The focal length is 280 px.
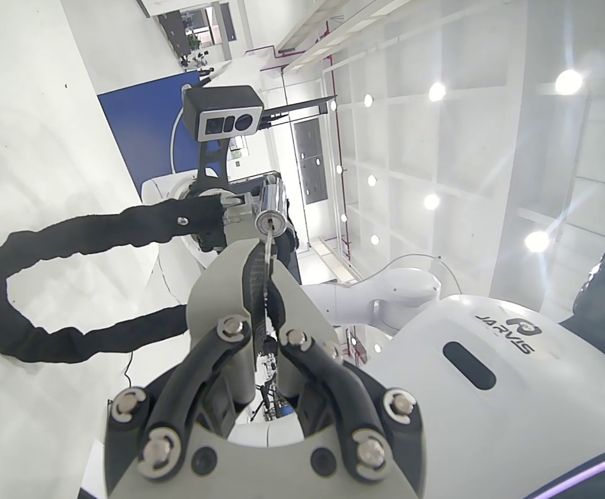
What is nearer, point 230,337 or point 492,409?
point 230,337

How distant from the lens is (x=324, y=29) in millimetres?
5958

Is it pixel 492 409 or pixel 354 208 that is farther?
pixel 354 208

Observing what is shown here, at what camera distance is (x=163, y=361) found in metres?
1.80

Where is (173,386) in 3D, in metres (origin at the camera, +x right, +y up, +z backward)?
(-0.033, -0.035, -0.067)

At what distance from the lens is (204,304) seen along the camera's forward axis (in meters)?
0.10

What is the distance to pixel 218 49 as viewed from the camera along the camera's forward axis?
18.571 feet

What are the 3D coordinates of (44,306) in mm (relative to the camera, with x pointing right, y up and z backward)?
(-248, -54, -232)

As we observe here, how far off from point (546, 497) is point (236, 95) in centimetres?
46.7

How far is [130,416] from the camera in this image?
61mm

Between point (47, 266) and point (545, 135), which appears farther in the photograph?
point (545, 135)

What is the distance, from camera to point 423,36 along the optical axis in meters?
4.01

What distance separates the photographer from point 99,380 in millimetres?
280

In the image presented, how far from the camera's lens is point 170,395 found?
0.06 metres

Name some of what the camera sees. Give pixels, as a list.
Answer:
- silver cylinder lock (267,221)

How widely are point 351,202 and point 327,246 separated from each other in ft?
3.85

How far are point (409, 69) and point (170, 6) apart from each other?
3770mm

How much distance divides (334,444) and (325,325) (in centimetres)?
3.9
